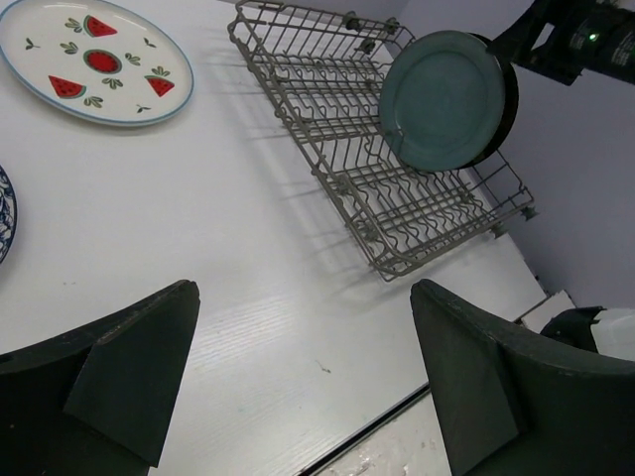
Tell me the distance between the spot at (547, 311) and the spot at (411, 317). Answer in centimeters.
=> 34.1 centimeters
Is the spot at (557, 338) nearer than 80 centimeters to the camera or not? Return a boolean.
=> true
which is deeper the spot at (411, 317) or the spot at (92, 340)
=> the spot at (411, 317)
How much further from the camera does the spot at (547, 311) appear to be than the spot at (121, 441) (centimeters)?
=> 61.5 centimeters
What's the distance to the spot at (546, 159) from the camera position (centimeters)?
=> 75.4 centimeters
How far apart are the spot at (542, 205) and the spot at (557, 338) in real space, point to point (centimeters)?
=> 37.4 centimeters
